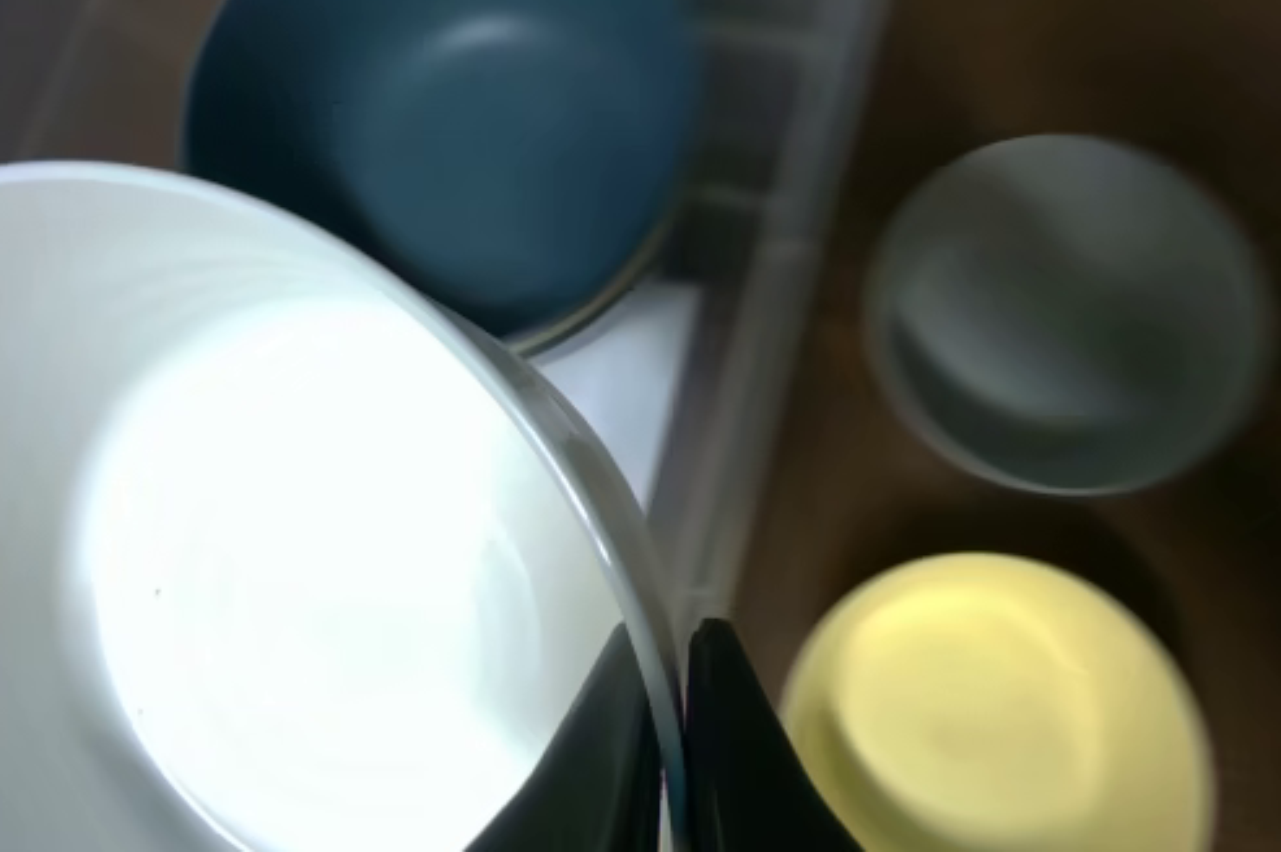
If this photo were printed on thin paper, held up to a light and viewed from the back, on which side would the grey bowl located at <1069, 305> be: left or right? left
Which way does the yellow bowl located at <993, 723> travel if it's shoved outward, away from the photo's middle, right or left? right
